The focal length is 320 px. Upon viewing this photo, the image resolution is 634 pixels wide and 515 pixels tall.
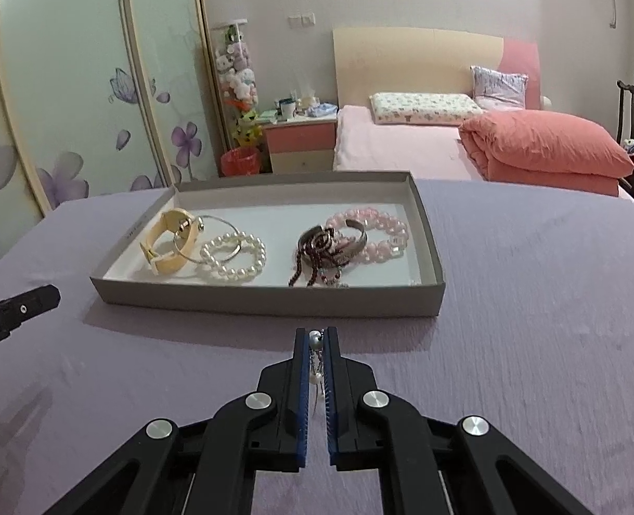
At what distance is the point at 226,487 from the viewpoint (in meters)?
0.05

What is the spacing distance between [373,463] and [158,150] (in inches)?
70.17

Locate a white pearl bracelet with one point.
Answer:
(234, 257)

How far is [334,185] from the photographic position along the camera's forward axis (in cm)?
40.2

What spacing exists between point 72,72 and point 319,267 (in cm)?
134.3

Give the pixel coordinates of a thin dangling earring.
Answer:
[315,361]

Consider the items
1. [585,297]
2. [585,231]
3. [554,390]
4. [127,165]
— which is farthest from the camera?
[127,165]

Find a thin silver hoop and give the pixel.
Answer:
(208, 239)

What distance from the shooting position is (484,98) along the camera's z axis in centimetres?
171.4

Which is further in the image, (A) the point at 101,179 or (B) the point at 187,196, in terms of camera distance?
(A) the point at 101,179

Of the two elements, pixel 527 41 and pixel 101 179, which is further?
pixel 527 41

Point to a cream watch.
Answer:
[169,242]

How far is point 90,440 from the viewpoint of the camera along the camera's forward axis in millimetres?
166

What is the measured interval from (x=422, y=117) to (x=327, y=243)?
5.332ft

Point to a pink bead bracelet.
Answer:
[377, 231]

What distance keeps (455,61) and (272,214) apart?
208.4cm

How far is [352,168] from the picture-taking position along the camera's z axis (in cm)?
124.8

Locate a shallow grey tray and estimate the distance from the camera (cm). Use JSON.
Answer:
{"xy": [265, 301], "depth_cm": 24.6}

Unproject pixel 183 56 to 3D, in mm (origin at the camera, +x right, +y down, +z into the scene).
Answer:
(-841, -1260, 1604)

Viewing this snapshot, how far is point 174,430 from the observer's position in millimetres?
61

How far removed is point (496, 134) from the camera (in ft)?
3.15

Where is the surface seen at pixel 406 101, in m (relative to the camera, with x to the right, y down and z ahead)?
(0.538, -0.934, 1.707)

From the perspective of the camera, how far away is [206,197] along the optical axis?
1.401 ft
